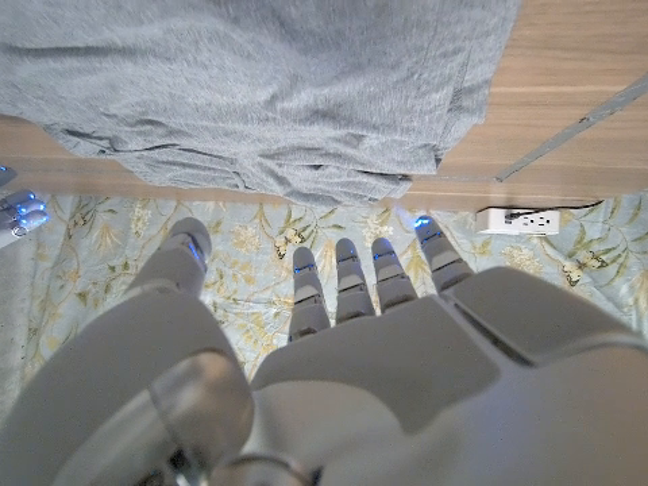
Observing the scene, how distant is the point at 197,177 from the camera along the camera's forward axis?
19.93 inches

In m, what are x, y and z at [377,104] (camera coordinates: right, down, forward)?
(0.041, -0.100, 0.240)

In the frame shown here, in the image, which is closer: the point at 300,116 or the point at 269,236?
the point at 300,116

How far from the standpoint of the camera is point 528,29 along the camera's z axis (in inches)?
7.16

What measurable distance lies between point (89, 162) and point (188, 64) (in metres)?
0.455

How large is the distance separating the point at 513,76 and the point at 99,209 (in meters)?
1.049

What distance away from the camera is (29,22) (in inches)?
7.20

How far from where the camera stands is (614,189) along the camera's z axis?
483 millimetres

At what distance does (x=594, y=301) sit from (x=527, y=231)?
217mm

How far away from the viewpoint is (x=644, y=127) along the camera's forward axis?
28.5cm

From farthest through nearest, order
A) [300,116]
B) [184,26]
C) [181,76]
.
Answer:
1. [300,116]
2. [181,76]
3. [184,26]

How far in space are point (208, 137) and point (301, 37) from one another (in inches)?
8.04

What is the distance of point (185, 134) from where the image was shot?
1.122 ft

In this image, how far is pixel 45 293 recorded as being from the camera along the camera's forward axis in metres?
0.901

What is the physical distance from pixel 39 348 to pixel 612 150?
1.363 meters

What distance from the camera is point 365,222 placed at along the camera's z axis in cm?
76.1

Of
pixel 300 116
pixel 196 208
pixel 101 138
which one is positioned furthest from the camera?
pixel 196 208

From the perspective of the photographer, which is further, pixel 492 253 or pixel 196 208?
pixel 196 208

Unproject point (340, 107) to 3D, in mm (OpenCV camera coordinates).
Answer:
(13, -101, 246)

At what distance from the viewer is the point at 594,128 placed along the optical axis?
0.293 m

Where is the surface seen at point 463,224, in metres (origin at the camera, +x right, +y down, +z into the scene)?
(0.334, -0.039, 0.729)

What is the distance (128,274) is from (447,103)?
92.6cm

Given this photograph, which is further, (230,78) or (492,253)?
(492,253)
